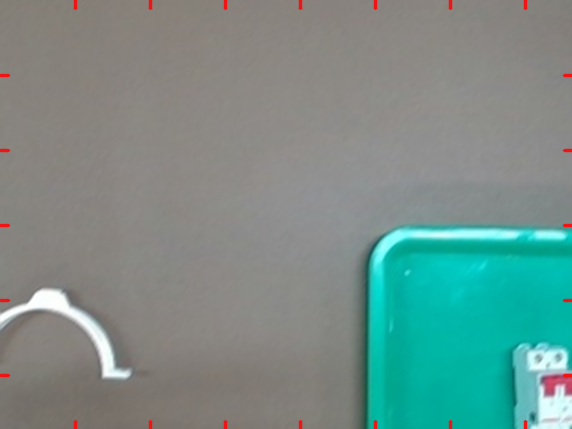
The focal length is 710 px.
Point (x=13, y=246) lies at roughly 64.7 centimeters from the camera.
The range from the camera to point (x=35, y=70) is 66.0 centimeters.
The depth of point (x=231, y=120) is 65.4 centimeters.
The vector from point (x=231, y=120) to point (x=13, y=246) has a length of 22.6 centimeters.
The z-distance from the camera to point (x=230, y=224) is 64.6 centimeters.
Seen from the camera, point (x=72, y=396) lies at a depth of 63.5 centimeters.
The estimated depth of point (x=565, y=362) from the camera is 59.3 centimeters.
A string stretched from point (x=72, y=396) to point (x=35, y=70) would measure 29.6 centimeters.
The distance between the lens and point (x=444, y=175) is 64.7 centimeters.
